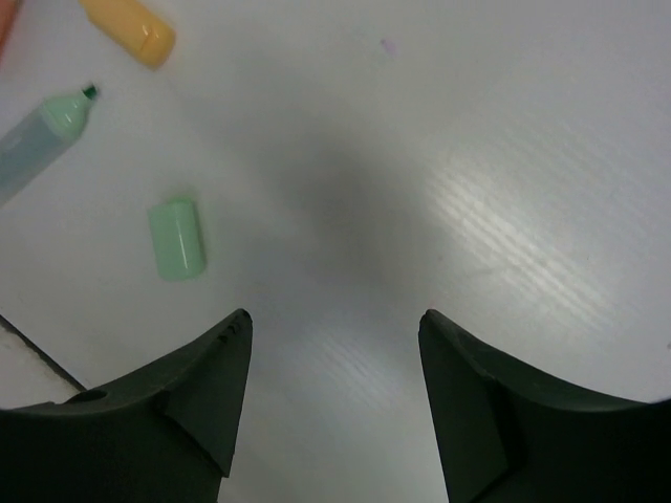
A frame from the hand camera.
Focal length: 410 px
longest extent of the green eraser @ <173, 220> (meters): 0.040
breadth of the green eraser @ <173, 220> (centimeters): 2.3
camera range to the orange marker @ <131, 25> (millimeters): 197
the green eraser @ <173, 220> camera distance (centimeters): 21.1
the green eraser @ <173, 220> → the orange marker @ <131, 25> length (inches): 3.8
